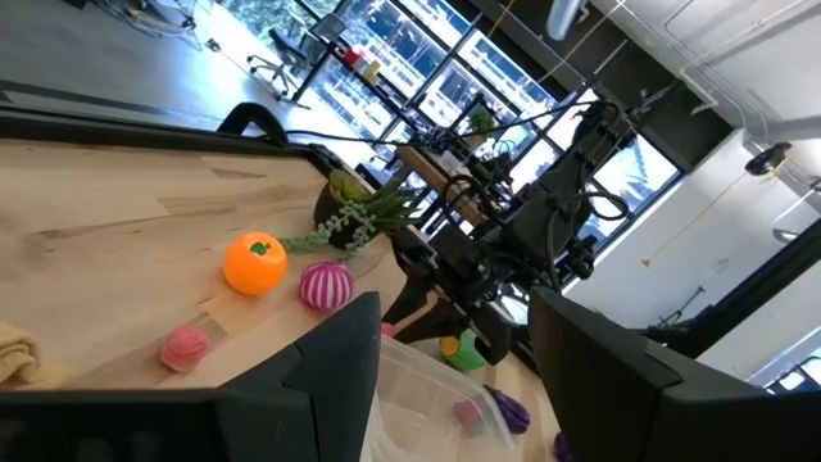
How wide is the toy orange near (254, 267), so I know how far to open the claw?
5.0 cm

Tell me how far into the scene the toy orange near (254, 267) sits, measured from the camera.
34.8 cm

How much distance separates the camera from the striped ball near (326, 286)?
40.9 cm

